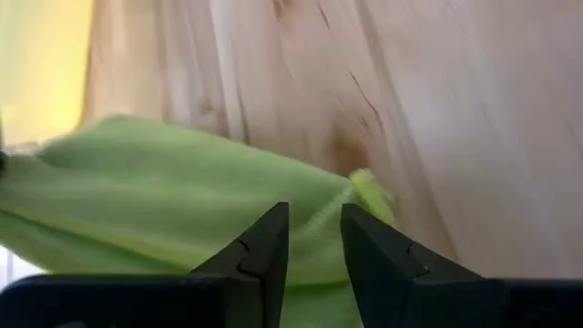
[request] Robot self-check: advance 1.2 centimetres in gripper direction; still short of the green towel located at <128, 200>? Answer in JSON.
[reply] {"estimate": true}
